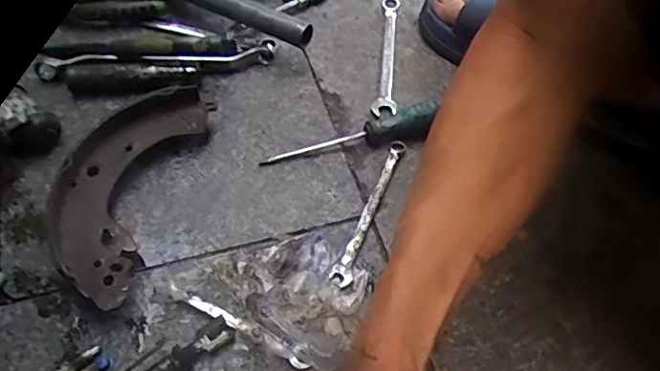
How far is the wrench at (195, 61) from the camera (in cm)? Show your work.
Edge pixels: (34, 71), (275, 51)
True size across the line of sight ≈ 24.4 cm
Apparent size = √((275 − 34)² + (71 − 51)²) = 242 px
Focal length ≈ 570 px
Depth = focal length × true size ÷ apparent size = 570 × 24.4 ÷ 242 = 57.5 cm
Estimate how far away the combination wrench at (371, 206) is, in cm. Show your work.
Edge pixels: (404, 144), (337, 285)
True size across the line of sight ≈ 13.9 cm
Apparent size = √((404 − 337)² + (285 − 144)²) = 156 px
Depth = focal length × true size ÷ apparent size = 570 × 13.9 ÷ 156 = 50.8 cm
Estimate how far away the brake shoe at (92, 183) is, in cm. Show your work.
Edge pixels: (188, 87), (85, 297)
True size across the line of sight ≈ 19.7 cm
Apparent size = √((188 − 85)² + (297 − 87)²) = 234 px
Depth = focal length × true size ÷ apparent size = 570 × 19.7 ÷ 234 = 48.0 cm
